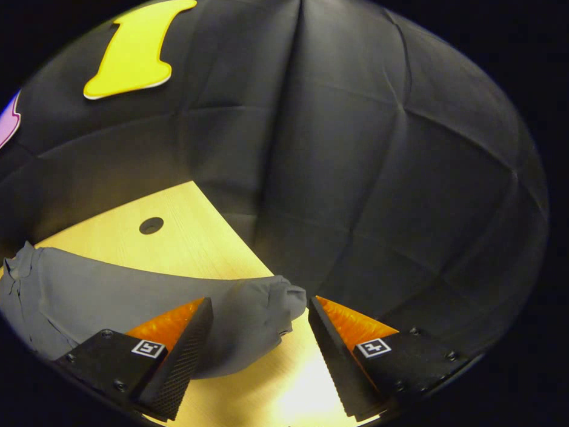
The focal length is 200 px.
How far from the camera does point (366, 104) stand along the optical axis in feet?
1.141

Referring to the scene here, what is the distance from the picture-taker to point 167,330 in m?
0.080

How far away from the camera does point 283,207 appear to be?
0.549 metres

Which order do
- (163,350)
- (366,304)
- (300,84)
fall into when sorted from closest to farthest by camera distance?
(163,350), (300,84), (366,304)

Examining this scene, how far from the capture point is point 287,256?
59.4 cm

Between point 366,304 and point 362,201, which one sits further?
point 366,304

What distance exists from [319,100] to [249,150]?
25.7cm

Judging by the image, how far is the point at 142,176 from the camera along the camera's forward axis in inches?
14.54

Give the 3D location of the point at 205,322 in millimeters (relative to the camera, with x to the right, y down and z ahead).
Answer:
(-55, 90, 112)

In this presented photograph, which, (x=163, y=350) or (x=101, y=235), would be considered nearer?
(x=163, y=350)

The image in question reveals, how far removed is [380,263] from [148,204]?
620 mm

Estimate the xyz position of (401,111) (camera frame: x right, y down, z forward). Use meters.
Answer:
(0.272, -0.254, 0.320)

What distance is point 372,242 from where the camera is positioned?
459 mm

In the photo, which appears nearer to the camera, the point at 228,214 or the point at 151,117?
the point at 151,117

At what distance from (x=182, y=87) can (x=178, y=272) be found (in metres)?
0.422

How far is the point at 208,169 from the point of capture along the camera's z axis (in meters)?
0.498

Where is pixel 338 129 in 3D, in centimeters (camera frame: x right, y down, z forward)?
(13.0, -21.8, 40.1)

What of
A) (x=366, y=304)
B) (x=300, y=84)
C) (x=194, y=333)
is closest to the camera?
(x=194, y=333)

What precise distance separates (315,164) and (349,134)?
0.120m

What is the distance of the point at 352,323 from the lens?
9.9cm

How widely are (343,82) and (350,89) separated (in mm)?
26

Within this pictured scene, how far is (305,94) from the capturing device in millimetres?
393

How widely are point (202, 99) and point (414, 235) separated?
2.014ft
